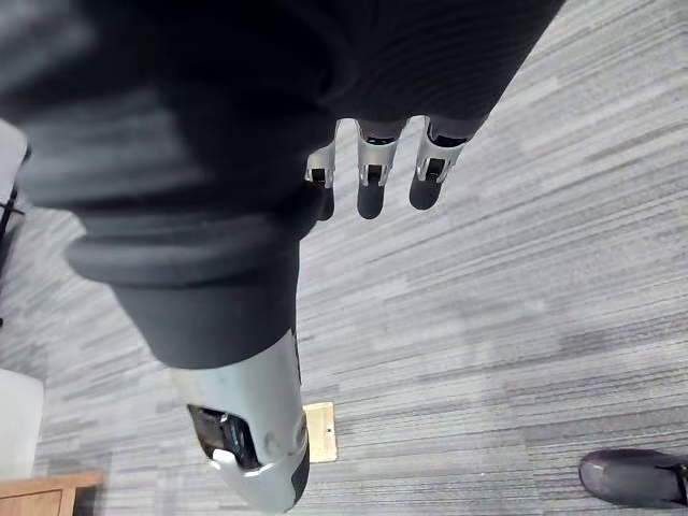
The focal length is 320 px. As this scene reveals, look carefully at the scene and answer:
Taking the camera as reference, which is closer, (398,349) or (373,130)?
(373,130)

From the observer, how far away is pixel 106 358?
1372mm

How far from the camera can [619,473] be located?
43.1cm

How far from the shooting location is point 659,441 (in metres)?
0.443

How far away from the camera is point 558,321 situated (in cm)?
54.8

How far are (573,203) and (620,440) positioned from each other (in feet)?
1.264

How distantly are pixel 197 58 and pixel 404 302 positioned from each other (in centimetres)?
69.3

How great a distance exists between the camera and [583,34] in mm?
662

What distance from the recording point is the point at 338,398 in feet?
2.381

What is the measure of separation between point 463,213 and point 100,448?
1495mm

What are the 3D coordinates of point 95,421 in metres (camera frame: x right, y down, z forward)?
(-0.955, 0.606, 1.284)

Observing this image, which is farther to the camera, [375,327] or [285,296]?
[375,327]

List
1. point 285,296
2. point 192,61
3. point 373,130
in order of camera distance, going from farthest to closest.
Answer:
point 373,130 > point 285,296 > point 192,61

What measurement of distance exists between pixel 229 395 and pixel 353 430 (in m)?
0.707

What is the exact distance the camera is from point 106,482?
1.131 meters

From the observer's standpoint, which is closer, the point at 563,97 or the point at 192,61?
the point at 192,61

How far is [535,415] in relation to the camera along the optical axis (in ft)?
1.731

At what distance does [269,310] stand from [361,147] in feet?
0.367

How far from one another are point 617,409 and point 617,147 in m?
0.441

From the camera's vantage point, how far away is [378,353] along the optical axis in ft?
2.305

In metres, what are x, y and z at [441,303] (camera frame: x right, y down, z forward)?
(0.214, 0.069, 0.660)

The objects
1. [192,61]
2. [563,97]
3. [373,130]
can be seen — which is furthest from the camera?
[563,97]

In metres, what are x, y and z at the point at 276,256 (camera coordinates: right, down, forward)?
(-0.010, -0.002, 0.055)
